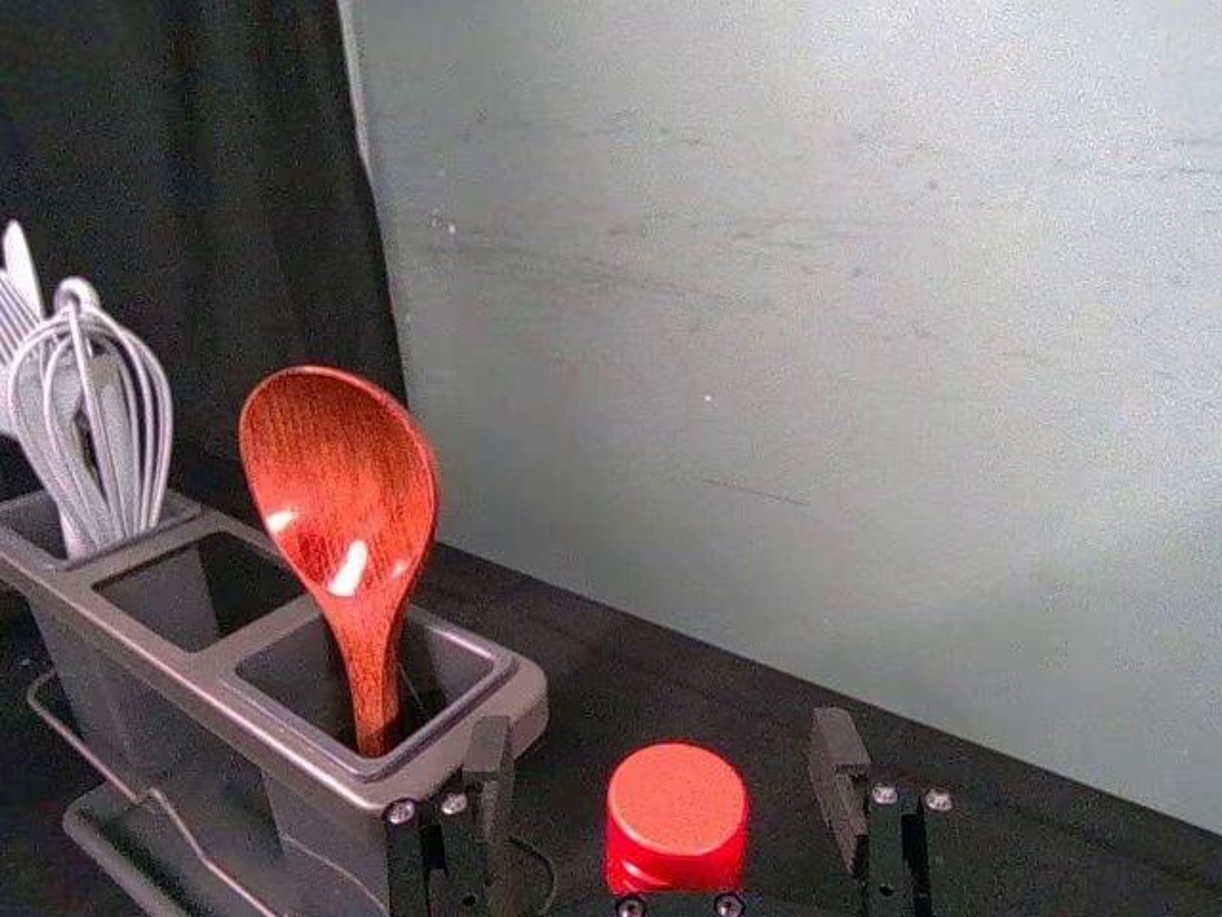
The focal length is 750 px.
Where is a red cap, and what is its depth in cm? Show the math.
Position in the image: (678, 820)
Endpoints: (606, 818), (749, 818)
Apparent size = 749 − 606 = 143 px
Physical size ≈ 2.9 cm
Depth = focal length × physical size / apparent size = 750 × 2.9 / 143 = 15.2 cm
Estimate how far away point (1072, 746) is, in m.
0.68
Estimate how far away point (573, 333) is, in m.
0.80
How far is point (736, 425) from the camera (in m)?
0.74
